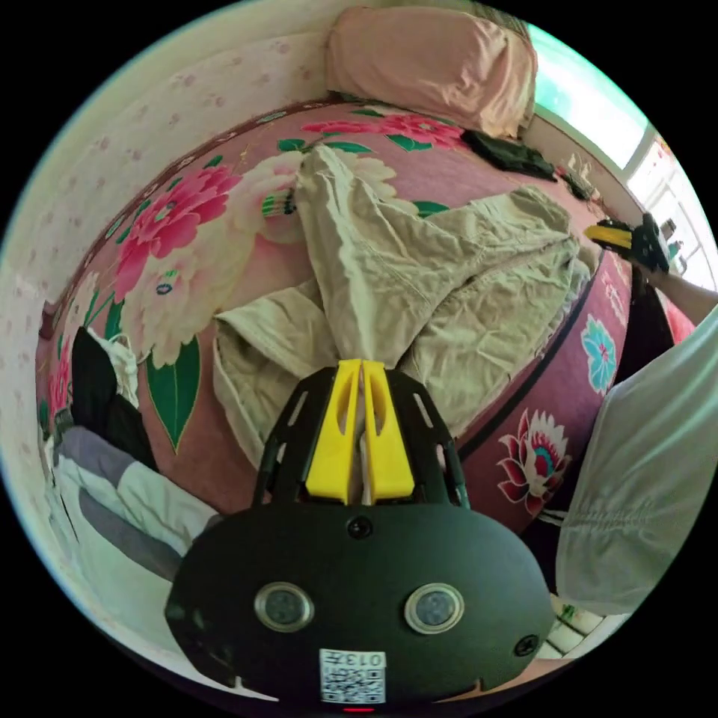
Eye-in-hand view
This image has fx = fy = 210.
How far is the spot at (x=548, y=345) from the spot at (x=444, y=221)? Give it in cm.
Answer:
27.8 centimeters
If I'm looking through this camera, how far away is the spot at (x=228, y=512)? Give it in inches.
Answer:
8.3 inches
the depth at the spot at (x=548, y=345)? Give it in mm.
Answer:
264 millimeters
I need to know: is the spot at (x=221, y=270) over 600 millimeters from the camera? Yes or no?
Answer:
No
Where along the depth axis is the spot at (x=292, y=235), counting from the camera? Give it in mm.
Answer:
326 millimeters
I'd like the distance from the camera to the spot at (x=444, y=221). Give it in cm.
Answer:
30.8 centimeters
